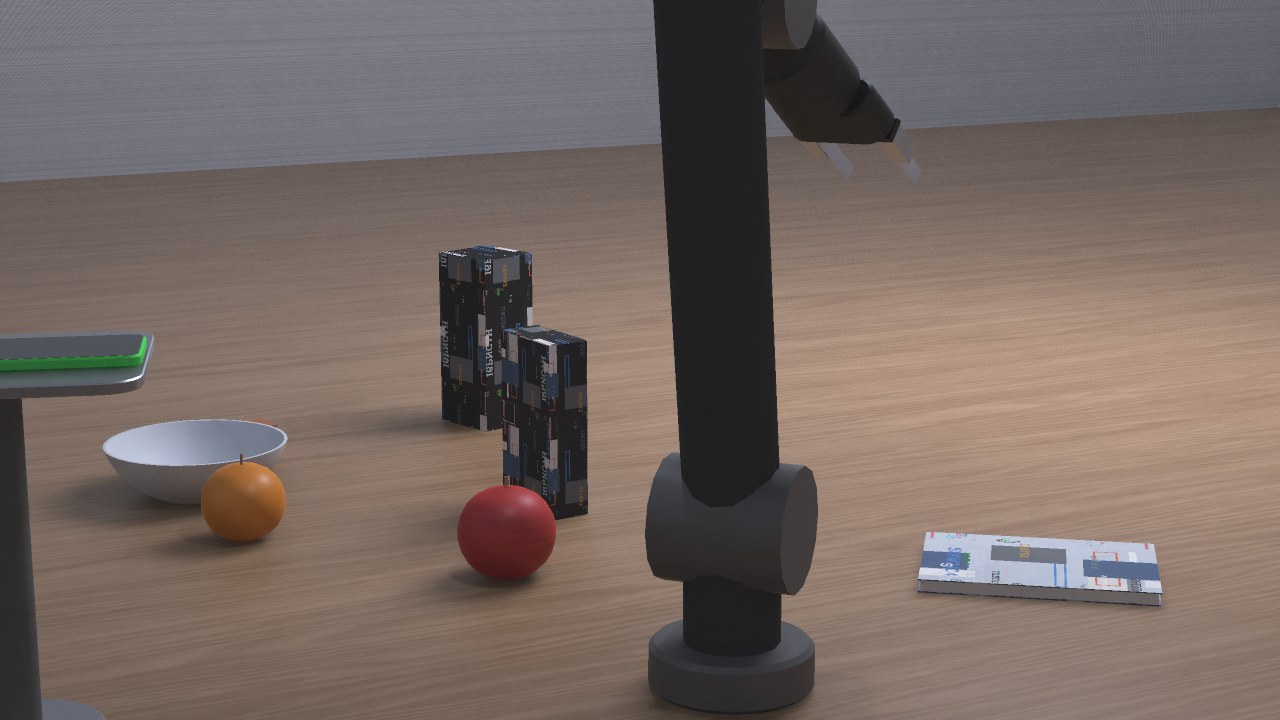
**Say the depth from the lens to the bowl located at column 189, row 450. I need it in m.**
The bowl located at column 189, row 450 lies at roughly 2.08 m from the camera.

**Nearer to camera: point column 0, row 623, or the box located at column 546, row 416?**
Of point column 0, row 623 and the box located at column 546, row 416, the one in front from the camera's view is point column 0, row 623.

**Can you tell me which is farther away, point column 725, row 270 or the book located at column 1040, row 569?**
Of point column 725, row 270 and the book located at column 1040, row 569, the camera is farther from the book located at column 1040, row 569.

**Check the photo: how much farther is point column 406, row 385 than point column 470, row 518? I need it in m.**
Point column 406, row 385 is farther from the camera than point column 470, row 518 by 0.71 m.

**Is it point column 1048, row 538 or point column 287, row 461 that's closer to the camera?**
Of point column 1048, row 538 and point column 287, row 461, the shallower in depth is point column 1048, row 538.

